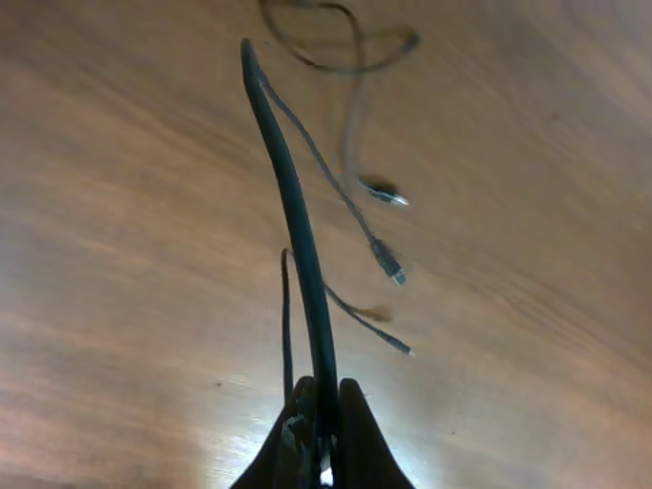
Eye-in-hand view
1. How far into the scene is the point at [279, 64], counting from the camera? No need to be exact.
about 14 inches
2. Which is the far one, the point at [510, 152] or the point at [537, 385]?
the point at [537, 385]
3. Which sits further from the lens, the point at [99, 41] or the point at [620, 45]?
the point at [620, 45]
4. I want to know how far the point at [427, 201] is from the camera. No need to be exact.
about 17 inches
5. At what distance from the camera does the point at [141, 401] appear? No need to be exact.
about 15 inches
